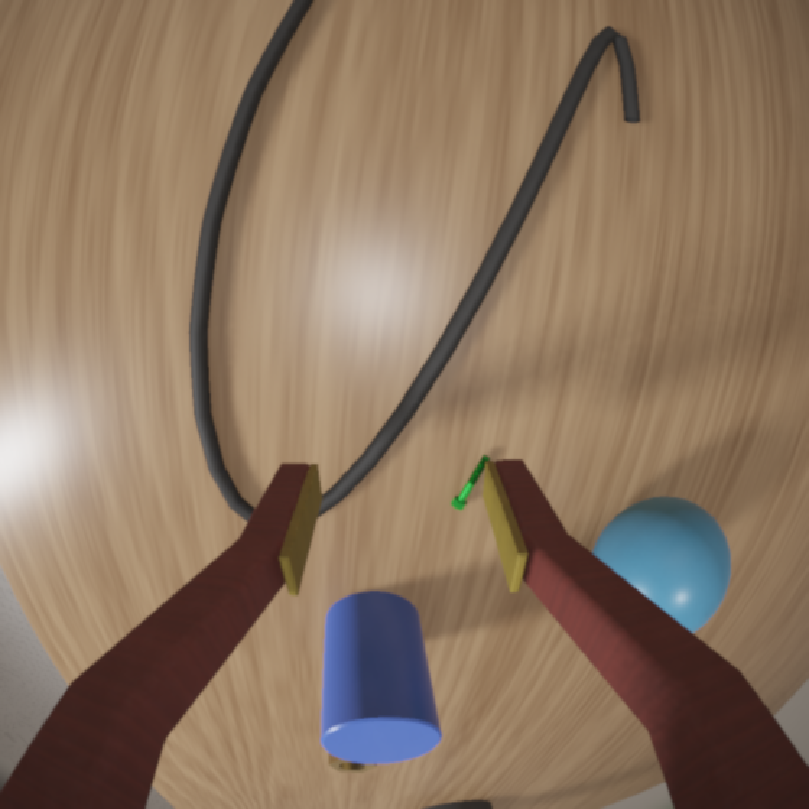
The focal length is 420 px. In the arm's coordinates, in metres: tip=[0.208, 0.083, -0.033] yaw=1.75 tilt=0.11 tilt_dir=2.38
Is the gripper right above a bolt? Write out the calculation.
Bolt: pixel (470, 484)
Spot straight below the gripper: (394, 440)
Error right in the picture ≈ 0.025 m
Error up in the picture ≈ -0.016 m
Picture right, in the arm's axes = (cos(yaw), sin(yaw)) = (cos(1.75), sin(1.75)) = (-0.178, 0.984)
Picture up, in the arm's axes = (-sin(yaw), cos(yaw)) = (-0.984, -0.178)
Move = error right × picture right + error up × picture up = 0.025 × (-0.178, 0.984) + (-0.016) × (-0.984, -0.178) = (0.011, 0.027) m
Target = tip + move = (0.208, 0.083) + (0.011, 0.027) = (0.219, 0.110) m
Length of the move = √(0.011² + 0.027²) = 0.029 m
Lined up (within 0.02 m)? 0.029 ≥ 0.02, so no
